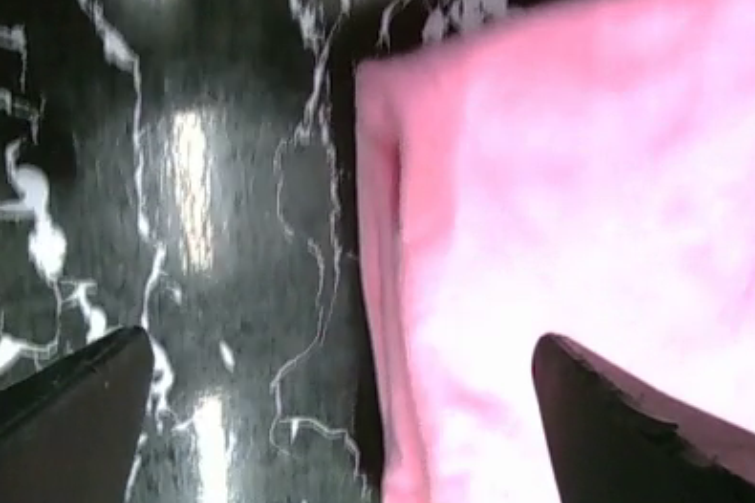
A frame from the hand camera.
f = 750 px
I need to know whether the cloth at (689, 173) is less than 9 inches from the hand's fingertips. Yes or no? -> Yes.
